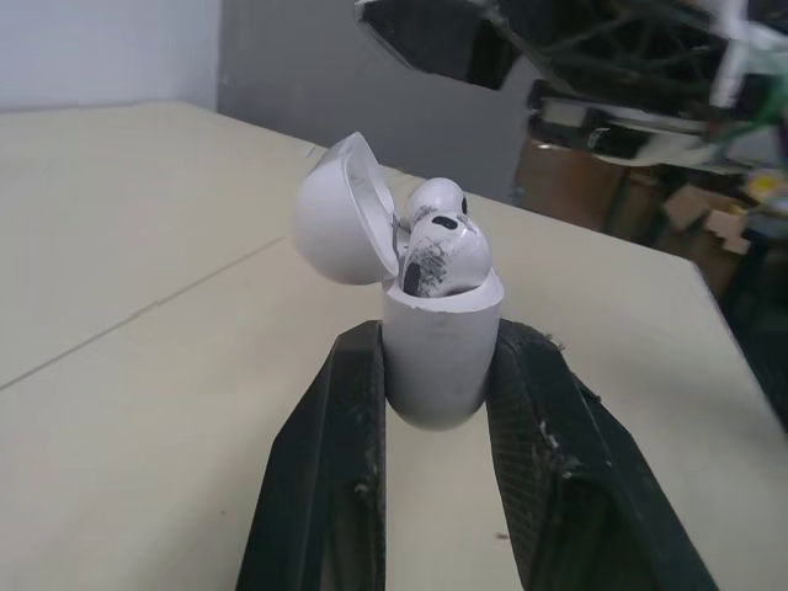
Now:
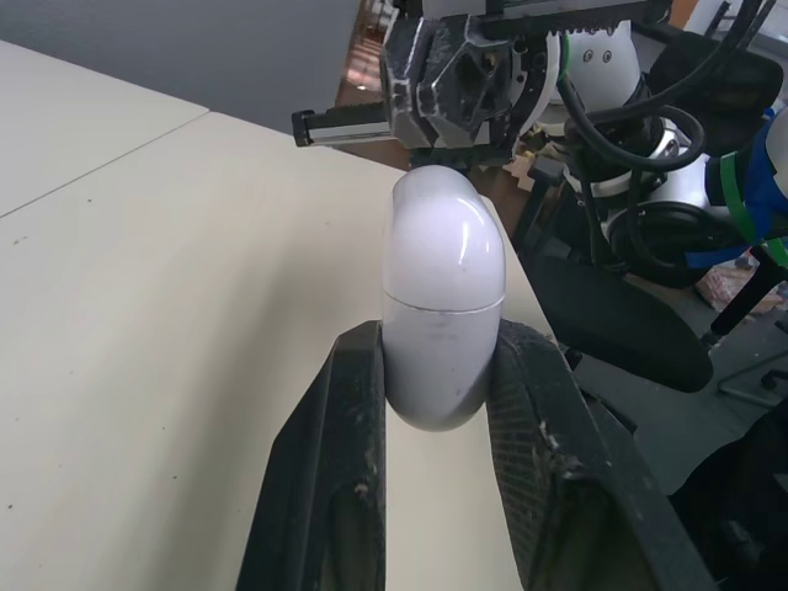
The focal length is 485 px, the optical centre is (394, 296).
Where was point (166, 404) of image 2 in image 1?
hidden
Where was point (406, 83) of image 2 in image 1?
moved
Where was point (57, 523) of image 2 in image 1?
hidden
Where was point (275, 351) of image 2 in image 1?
hidden
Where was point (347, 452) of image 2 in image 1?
on the gripper
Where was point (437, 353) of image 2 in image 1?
moved
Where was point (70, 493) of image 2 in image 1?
hidden
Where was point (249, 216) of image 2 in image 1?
hidden
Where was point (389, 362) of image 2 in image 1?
on the gripper
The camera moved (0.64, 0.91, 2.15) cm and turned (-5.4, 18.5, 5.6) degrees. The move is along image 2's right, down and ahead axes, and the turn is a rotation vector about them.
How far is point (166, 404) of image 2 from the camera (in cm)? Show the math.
In image 1: hidden, so can't triangulate
Depth ~ 22.6 cm
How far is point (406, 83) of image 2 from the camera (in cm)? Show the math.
In image 1: it moved, so can't triangulate
Depth ~ 9.6 cm
